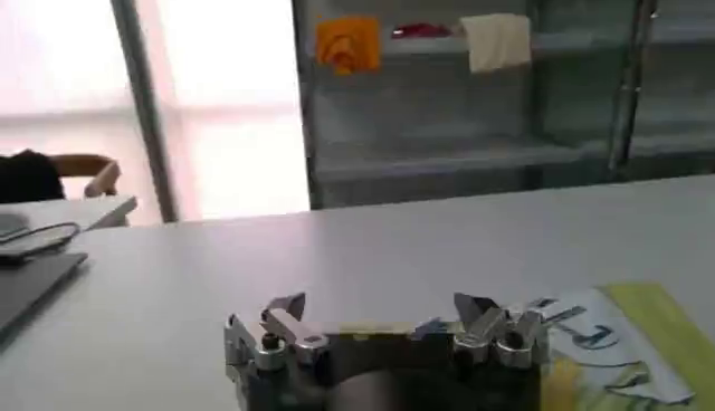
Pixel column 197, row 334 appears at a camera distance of 32.3 centimetres.
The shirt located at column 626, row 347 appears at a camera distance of 27.7 centimetres.
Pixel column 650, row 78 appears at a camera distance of 157.9 centimetres.
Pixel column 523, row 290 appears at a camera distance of 36.1 centimetres.
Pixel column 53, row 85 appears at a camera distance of 155.3 centimetres.
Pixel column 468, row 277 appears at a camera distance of 39.2 centimetres.
